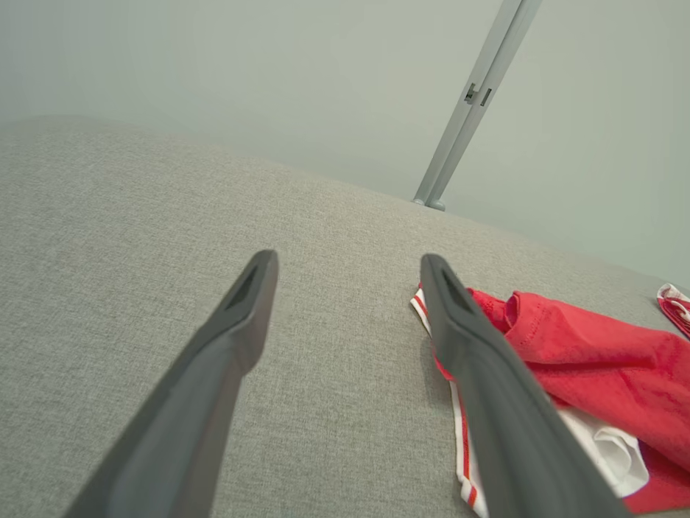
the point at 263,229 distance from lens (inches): 12
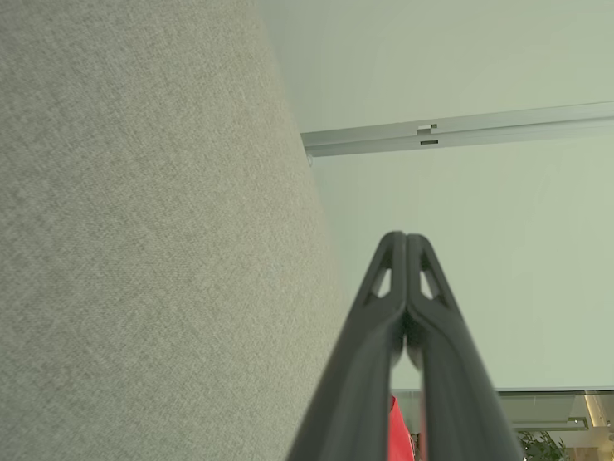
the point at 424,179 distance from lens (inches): 30
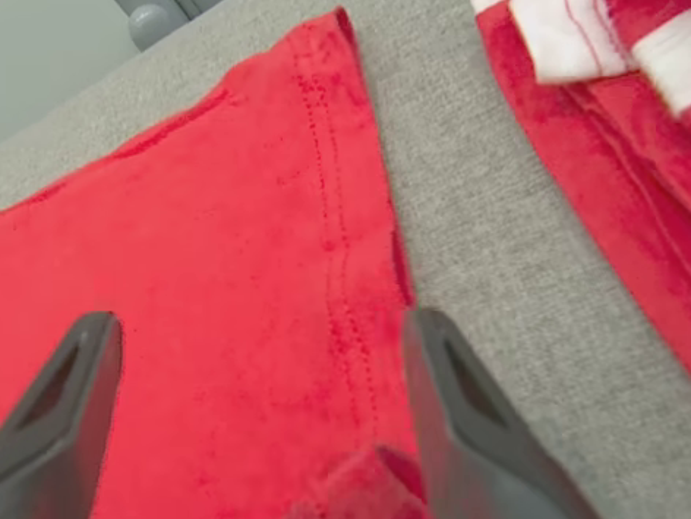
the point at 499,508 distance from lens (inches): 3
